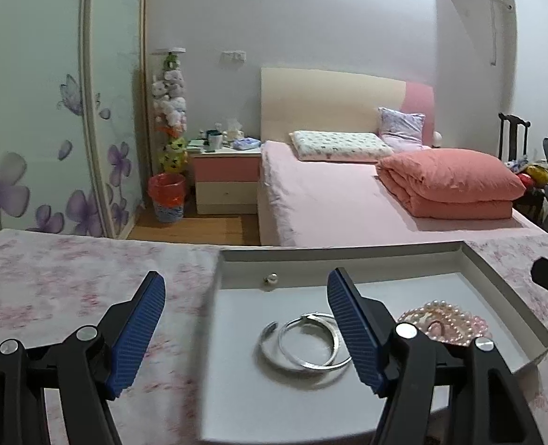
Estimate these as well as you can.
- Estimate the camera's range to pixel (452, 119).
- approximately 2.21 metres
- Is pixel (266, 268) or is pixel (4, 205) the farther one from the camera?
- pixel (4, 205)
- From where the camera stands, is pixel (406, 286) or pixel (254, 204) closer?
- pixel (406, 286)
